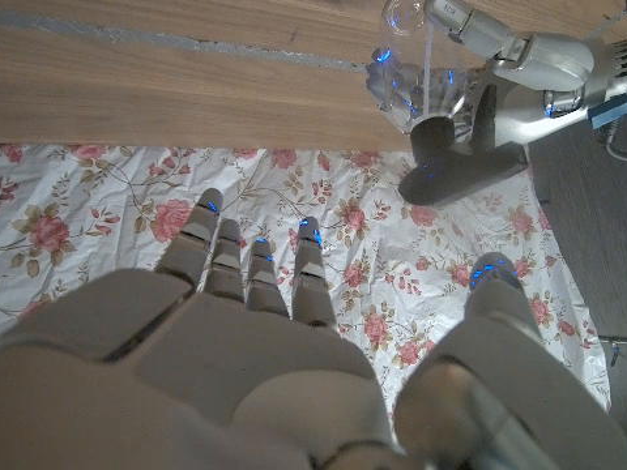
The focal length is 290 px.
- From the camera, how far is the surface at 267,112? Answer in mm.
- around 536 mm
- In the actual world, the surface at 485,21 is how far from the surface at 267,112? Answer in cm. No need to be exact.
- around 40 cm
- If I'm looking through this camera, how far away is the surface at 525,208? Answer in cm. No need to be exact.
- around 88 cm
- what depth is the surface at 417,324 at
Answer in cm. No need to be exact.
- around 68 cm
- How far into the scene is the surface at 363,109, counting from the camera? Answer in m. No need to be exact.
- around 0.58 m
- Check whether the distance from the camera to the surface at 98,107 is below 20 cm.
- no
